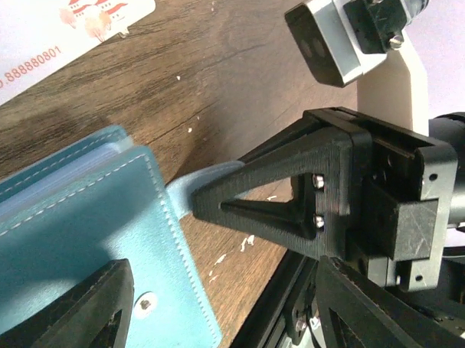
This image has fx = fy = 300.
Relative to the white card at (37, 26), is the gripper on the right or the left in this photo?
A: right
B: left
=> A
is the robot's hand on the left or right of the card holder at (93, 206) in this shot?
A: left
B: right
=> B
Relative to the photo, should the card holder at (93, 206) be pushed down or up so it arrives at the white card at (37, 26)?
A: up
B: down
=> A
